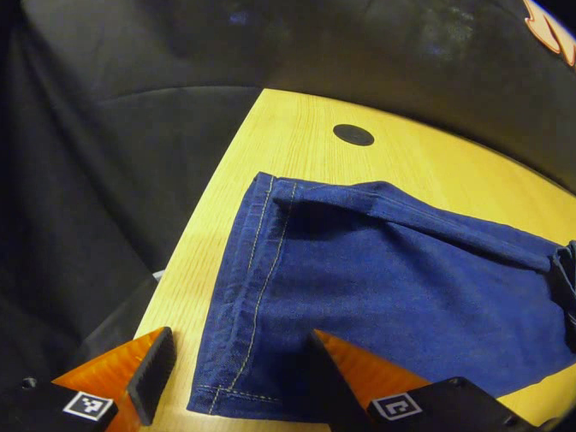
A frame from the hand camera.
Input: Please identify which of the point at [151, 342] and the point at [408, 382] is nearest the camera.
Output: the point at [408, 382]
Input: Is it the point at [353, 363] or the point at [55, 393] that's closer to the camera?
Output: the point at [55, 393]
Input: What depth does the camera see the point at [374, 373] at?
Output: 9.2 cm
Input: farther from camera: the point at [363, 358] or the point at [47, 399]?
Output: the point at [363, 358]
Input: How far would I have to move to get from the point at [55, 393] to the point at [363, 358] in a straight line?
Output: 12.6 cm
